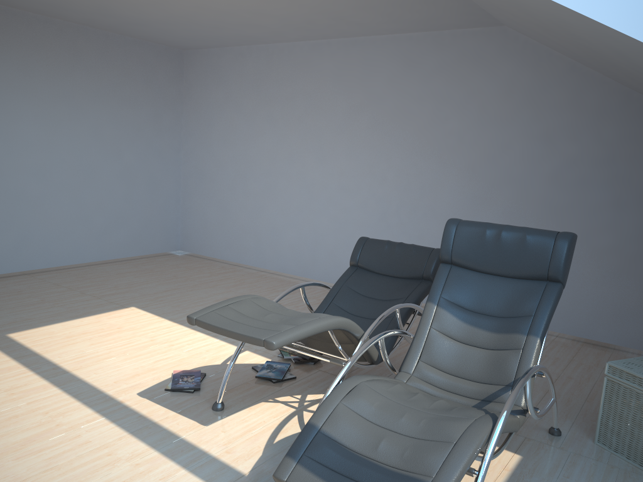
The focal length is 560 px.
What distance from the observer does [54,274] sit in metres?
6.57

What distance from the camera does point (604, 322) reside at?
16.9 ft

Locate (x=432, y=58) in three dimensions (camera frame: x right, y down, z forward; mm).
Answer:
(1164, -1917, 5851)

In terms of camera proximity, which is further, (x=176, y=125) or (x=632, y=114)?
(x=176, y=125)

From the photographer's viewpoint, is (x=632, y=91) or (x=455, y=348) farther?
(x=632, y=91)

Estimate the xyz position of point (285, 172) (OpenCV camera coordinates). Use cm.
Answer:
(-46, -87, 710)

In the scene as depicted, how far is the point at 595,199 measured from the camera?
5.09 m

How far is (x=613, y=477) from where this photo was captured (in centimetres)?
295

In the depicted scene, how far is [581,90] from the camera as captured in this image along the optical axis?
16.6ft

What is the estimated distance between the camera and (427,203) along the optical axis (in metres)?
6.03

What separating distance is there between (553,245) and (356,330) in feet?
3.91

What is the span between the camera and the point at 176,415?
10.9 ft

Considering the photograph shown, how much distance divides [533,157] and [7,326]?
497 centimetres

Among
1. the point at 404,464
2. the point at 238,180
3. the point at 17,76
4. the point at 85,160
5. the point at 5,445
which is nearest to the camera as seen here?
the point at 404,464

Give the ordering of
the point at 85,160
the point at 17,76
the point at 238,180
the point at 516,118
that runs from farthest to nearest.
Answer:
the point at 238,180, the point at 85,160, the point at 17,76, the point at 516,118

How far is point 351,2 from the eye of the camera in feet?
16.1

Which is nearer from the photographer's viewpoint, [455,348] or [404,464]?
[404,464]

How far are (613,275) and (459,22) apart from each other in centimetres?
277

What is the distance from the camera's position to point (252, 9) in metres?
5.37

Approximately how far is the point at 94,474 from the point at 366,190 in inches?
175

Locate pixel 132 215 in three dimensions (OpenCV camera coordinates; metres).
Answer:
(-2.57, -0.35, 7.59)

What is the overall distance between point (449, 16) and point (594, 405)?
140 inches

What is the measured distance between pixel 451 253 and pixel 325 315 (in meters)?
0.88
